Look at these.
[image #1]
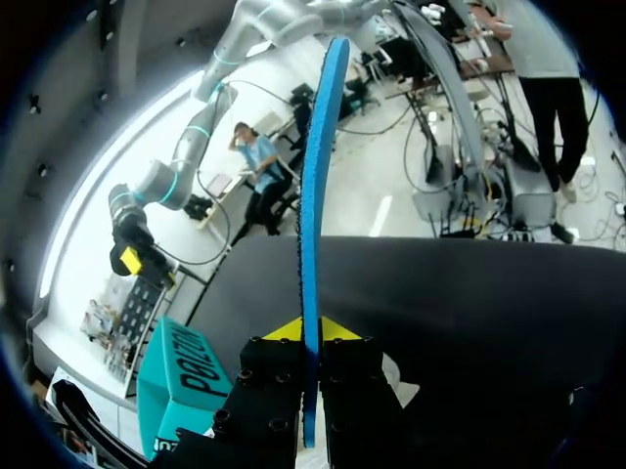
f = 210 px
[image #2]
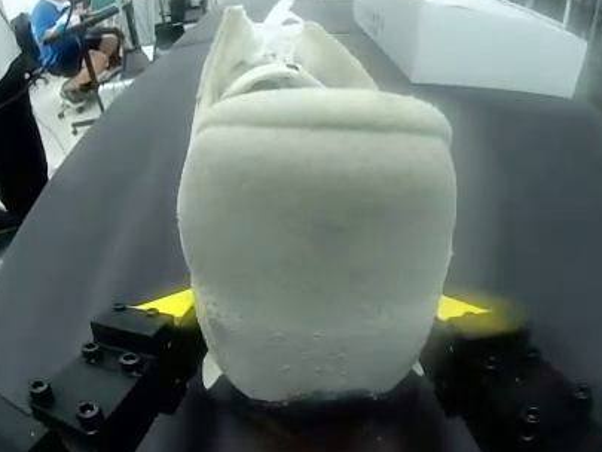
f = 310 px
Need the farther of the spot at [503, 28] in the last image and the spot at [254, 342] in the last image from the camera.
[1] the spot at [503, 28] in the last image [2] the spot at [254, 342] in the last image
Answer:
[1]
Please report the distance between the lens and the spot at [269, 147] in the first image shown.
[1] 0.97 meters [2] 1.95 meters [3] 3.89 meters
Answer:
[2]
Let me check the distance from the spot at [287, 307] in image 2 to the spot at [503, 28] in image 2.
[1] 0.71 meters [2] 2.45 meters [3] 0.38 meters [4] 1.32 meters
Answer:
[3]
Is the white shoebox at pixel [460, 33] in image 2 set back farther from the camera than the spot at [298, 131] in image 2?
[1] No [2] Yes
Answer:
[2]
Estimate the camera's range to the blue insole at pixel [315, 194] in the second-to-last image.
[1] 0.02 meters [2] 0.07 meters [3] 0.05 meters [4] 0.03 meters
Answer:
[2]
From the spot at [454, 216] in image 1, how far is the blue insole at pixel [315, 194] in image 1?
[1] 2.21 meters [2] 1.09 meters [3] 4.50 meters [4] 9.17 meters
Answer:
[2]
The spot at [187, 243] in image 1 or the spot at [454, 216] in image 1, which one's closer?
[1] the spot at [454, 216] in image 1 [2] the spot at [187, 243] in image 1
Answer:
[1]
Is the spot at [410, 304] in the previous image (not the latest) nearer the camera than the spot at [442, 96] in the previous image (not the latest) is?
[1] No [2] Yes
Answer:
[2]
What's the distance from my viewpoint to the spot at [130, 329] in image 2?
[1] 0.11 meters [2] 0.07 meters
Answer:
[2]
